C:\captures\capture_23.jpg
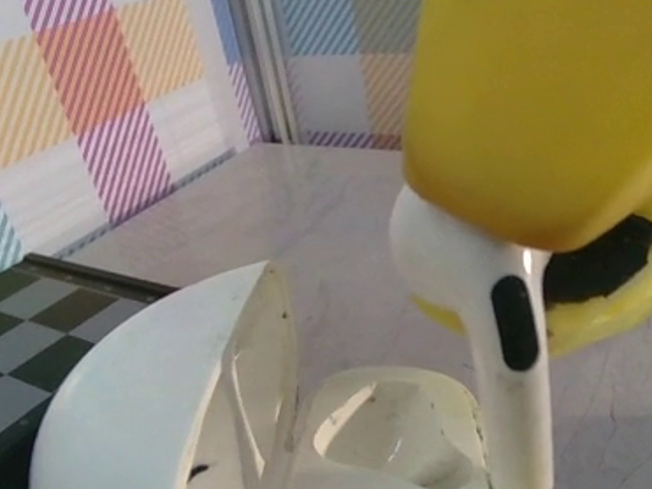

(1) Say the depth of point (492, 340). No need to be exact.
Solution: 5 cm
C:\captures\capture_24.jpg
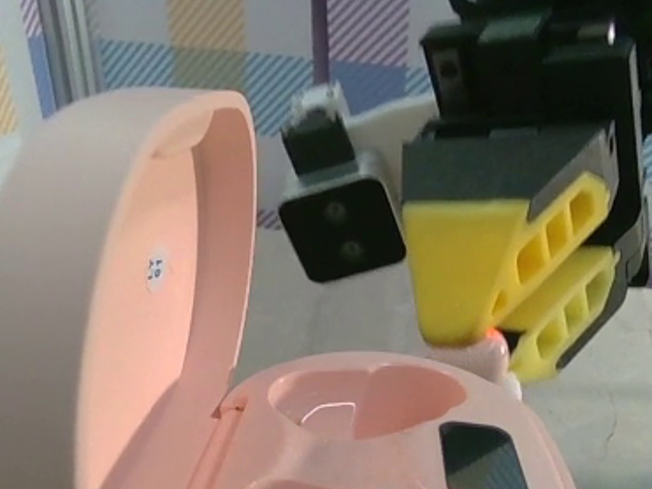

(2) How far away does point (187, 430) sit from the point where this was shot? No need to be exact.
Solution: 8 cm
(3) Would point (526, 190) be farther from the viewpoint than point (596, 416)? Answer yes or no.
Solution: no
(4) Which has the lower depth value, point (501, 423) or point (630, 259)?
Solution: point (501, 423)
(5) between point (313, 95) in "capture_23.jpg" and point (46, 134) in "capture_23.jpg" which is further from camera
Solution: point (313, 95) in "capture_23.jpg"
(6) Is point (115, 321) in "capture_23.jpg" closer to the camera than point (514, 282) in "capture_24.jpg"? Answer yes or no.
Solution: no
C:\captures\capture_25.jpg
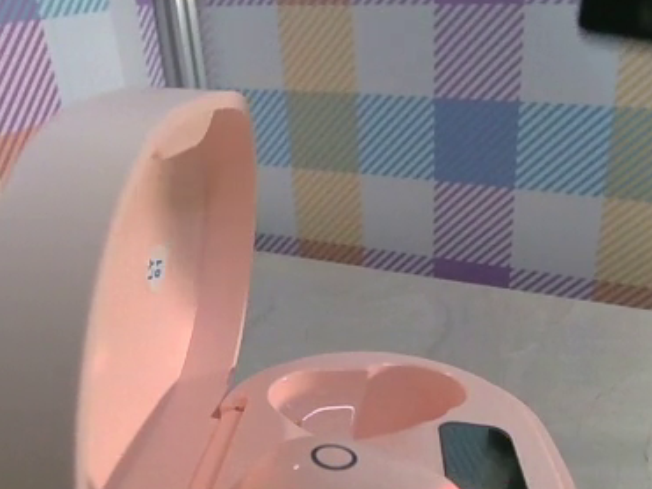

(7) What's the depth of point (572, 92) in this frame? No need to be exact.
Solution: 64 cm
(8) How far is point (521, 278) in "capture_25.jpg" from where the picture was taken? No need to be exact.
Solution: 73 cm
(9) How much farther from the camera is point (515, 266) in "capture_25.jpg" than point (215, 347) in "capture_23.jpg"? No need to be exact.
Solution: 67 cm
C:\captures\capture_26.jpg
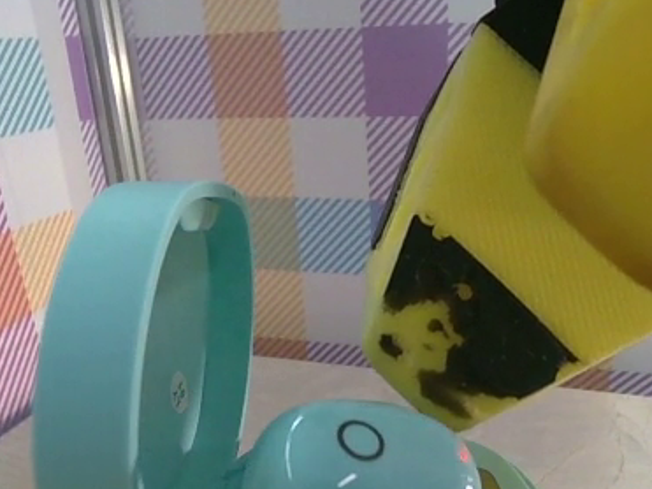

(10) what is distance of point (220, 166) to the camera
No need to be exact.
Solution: 82 cm
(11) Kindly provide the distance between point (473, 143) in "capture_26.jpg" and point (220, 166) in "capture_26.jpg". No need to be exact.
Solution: 74 cm
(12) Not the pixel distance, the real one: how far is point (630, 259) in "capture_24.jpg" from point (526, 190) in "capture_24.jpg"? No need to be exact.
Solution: 6 cm
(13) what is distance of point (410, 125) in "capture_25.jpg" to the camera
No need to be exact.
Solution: 73 cm
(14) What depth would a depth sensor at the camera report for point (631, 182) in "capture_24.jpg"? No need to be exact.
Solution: 20 cm
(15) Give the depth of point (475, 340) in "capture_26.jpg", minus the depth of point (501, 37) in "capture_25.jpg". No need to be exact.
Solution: -57 cm
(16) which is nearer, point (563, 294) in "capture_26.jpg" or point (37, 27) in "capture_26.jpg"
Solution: point (563, 294) in "capture_26.jpg"
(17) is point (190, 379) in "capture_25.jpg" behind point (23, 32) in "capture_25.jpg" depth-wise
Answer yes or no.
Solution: no
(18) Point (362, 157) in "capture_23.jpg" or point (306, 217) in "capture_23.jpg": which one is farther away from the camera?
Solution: point (362, 157) in "capture_23.jpg"
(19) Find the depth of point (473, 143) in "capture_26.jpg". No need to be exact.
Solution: 9 cm
